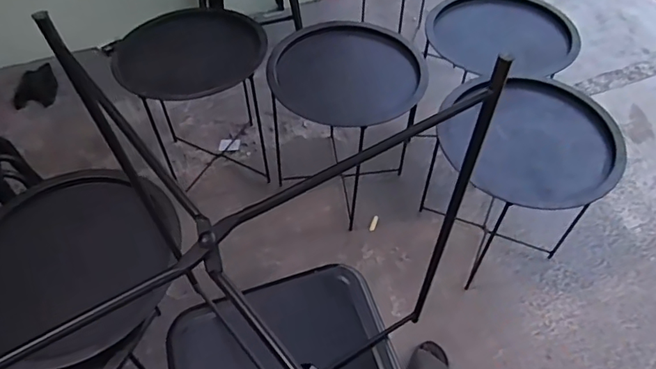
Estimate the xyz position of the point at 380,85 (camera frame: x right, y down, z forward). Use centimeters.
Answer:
(15.3, -28.9, 145.4)

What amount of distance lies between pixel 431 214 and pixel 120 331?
1090 millimetres

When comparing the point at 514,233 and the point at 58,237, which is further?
the point at 514,233

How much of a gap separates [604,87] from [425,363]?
184.5 centimetres

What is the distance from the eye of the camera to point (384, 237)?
66.25 inches

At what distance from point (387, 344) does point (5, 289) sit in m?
0.797

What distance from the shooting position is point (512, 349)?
158.3cm

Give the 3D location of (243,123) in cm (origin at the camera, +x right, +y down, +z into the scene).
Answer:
(-34.7, -25.0, 204.8)

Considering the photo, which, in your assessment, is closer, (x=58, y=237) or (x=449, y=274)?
(x=58, y=237)

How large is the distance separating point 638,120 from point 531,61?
115.4 cm

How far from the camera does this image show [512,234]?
179.1 centimetres

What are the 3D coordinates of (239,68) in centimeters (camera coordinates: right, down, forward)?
(-26.6, -35.0, 150.7)

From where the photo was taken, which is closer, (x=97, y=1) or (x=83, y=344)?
(x=83, y=344)

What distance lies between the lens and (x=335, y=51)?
1.513 meters

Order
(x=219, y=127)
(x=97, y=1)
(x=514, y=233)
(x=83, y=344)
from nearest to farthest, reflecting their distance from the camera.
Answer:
(x=83, y=344)
(x=514, y=233)
(x=219, y=127)
(x=97, y=1)

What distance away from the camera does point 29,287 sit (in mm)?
1026

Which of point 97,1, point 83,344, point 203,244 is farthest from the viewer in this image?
point 97,1

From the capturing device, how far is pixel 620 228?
5.658 feet

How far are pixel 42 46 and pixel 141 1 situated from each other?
20.40 inches

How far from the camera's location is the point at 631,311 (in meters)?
1.612

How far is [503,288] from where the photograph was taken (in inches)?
64.84

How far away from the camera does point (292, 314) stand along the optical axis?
741 millimetres

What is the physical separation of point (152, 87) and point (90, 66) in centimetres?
102.2
